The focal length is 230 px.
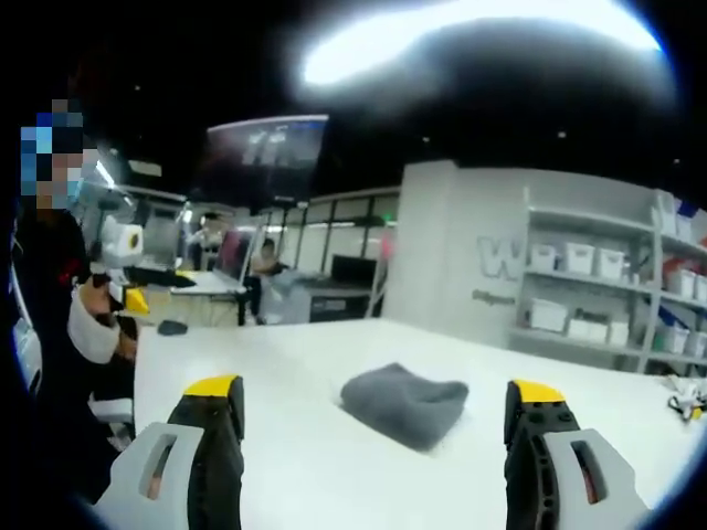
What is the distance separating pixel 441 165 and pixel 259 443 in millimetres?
3213

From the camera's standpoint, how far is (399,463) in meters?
0.25

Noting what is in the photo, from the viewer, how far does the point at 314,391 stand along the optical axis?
1.402ft

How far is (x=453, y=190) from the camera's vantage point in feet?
9.07

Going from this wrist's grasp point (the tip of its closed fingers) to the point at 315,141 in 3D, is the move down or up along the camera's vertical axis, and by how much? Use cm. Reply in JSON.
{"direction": "up", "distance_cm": 50.1}

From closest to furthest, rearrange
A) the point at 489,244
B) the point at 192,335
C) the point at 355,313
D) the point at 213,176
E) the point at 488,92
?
the point at 192,335
the point at 213,176
the point at 488,92
the point at 489,244
the point at 355,313

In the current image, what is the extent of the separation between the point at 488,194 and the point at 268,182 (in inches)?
105.02

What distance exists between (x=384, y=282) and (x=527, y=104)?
8.994ft

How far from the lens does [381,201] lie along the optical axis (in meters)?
4.10

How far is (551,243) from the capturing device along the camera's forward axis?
1998mm

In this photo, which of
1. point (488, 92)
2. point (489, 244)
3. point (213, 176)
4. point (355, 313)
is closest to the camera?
point (213, 176)

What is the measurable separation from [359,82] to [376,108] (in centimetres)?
46.5

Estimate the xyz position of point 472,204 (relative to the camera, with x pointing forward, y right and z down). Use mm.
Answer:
(2646, 1299, -880)

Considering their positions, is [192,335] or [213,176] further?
[213,176]

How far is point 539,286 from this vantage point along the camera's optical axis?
2.10 metres

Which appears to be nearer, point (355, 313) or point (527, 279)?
point (527, 279)

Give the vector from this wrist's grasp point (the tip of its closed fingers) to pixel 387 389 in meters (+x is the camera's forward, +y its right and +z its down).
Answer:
(0.257, 0.022, 0.149)

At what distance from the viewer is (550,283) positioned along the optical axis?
201.5 cm

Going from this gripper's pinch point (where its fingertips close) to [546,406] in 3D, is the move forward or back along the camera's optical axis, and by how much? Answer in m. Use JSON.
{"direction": "back", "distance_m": 0.063}

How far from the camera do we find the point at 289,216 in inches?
225.20

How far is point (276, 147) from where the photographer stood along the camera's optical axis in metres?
0.69

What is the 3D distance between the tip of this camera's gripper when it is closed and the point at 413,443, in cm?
26.7

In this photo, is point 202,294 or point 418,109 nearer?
point 202,294

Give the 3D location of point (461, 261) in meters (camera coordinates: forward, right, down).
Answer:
(2.692, 1.125, -0.169)

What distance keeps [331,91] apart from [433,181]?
1707 millimetres

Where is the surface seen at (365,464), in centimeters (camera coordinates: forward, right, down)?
(24.4, -0.5, 25.9)

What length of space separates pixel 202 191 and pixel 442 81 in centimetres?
220.5
